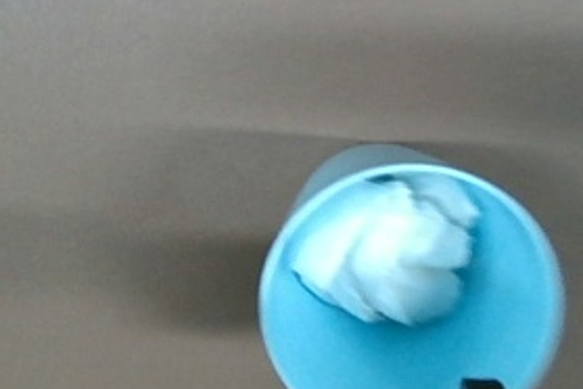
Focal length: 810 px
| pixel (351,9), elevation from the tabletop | 0 cm. |
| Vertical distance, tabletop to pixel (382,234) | 4 cm. |
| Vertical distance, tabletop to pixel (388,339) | 3 cm. |
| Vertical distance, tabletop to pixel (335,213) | 3 cm. |
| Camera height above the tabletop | 28 cm. |
